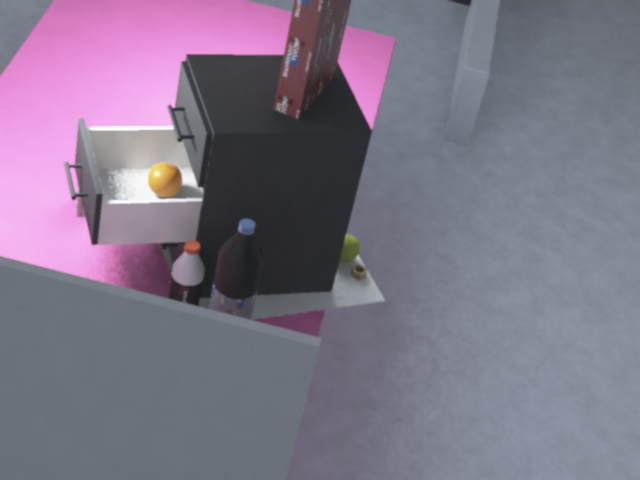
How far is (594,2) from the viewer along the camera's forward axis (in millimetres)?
5716

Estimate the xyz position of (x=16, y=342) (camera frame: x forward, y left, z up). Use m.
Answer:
(2.152, 0.479, -0.162)

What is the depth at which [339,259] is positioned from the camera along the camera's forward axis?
9.568 ft

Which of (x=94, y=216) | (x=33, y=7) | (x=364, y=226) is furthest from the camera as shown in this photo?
(x=33, y=7)

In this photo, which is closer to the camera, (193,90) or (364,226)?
(193,90)

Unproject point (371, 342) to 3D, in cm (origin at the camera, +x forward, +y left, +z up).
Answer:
(384.9, -14.5, -28.9)

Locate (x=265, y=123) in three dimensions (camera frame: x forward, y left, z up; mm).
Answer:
(2659, 106, 227)

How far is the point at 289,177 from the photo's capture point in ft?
8.935

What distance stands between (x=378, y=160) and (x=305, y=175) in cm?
183.0

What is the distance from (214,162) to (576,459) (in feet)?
4.999

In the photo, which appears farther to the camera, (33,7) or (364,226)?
(33,7)

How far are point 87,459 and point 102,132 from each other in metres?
0.815

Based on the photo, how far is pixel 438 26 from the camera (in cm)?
531.6

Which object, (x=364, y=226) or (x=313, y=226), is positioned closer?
(x=313, y=226)

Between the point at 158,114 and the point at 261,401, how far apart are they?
4.545ft

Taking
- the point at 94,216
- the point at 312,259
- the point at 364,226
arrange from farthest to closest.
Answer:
the point at 364,226
the point at 312,259
the point at 94,216

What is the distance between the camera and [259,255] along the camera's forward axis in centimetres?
263.2

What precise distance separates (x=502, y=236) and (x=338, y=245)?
61.33 inches

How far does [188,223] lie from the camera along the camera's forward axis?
2748 millimetres

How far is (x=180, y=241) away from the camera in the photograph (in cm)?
277.4

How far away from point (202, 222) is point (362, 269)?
17.70 inches

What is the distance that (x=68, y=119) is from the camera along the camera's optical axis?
328.2cm

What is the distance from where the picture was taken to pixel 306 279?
9.594 feet
